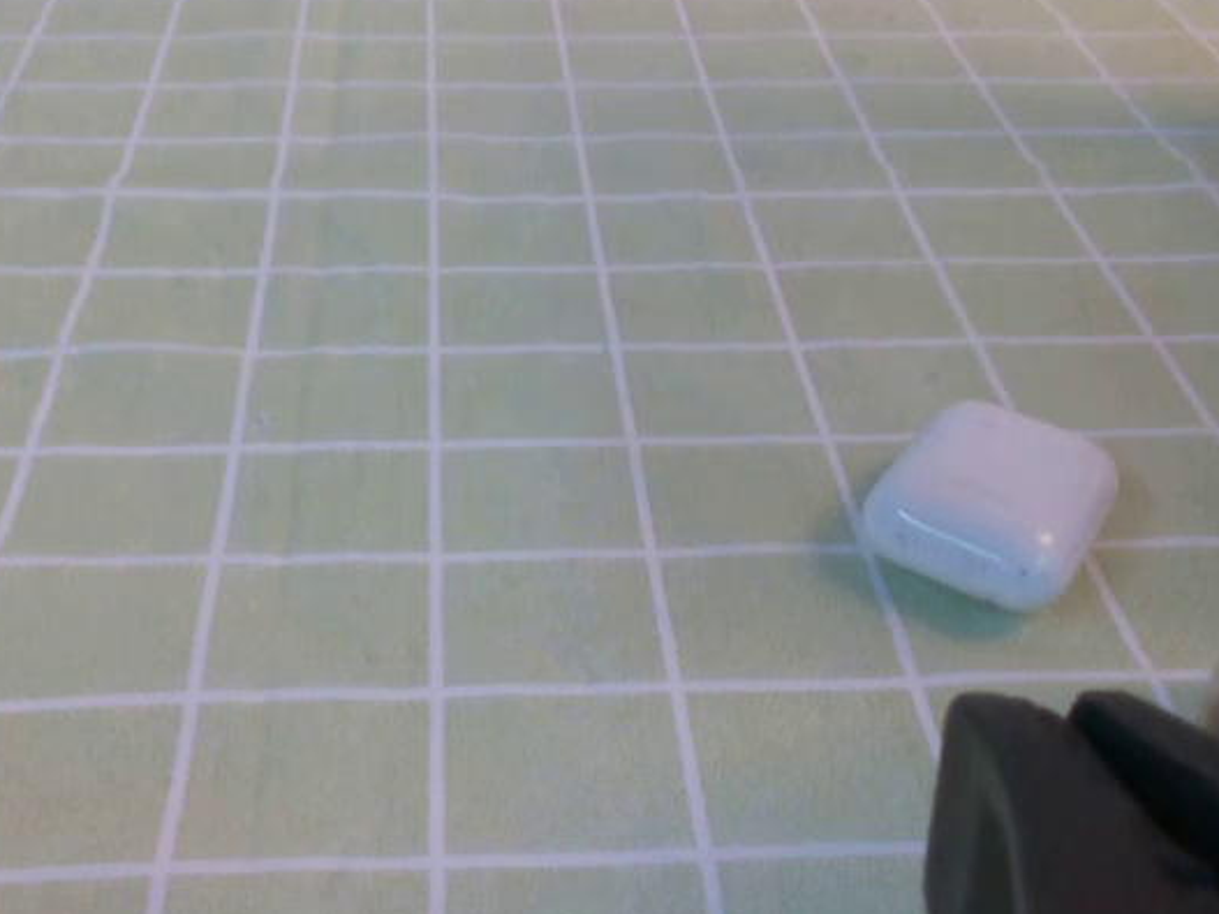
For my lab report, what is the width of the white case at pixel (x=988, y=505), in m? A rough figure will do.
Around 0.04m
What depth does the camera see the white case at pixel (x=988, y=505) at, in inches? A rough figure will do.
Around 12in
